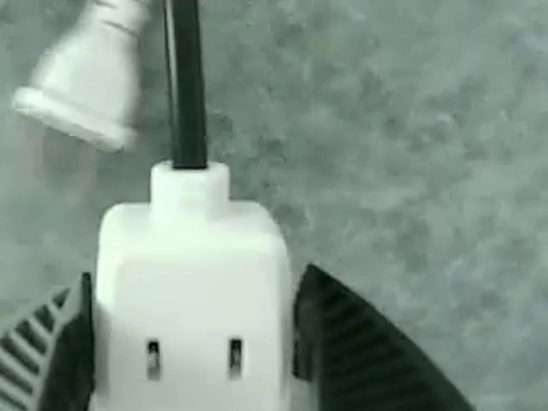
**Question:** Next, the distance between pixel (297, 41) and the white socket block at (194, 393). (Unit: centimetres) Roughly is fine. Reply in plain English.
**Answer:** Measured point to point, pixel (297, 41) and the white socket block at (194, 393) are 9 cm apart.

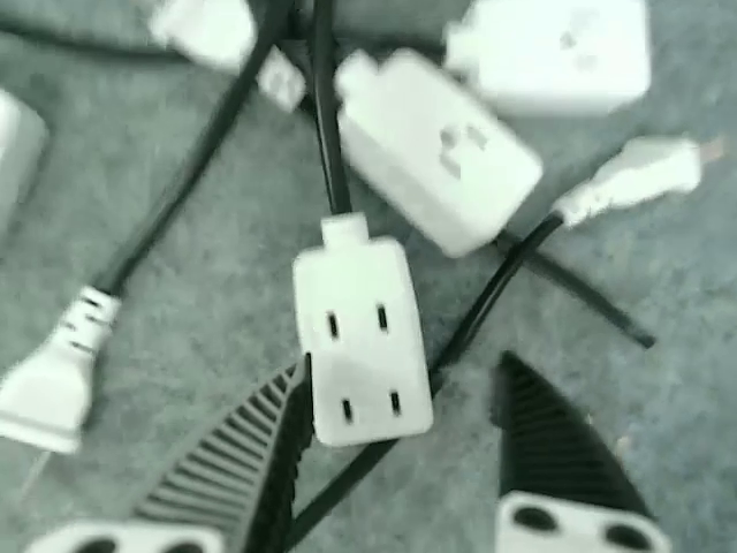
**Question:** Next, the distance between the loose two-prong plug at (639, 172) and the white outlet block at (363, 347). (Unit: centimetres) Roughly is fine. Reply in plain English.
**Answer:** Measured point to point, the loose two-prong plug at (639, 172) and the white outlet block at (363, 347) are 9 cm apart.

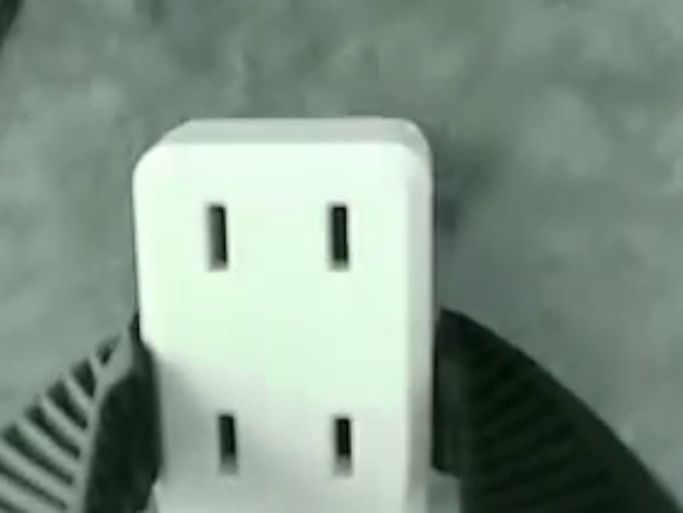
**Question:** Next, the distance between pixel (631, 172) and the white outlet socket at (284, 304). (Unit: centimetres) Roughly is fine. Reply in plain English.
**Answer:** Measured point to point, pixel (631, 172) and the white outlet socket at (284, 304) are 5 cm apart.

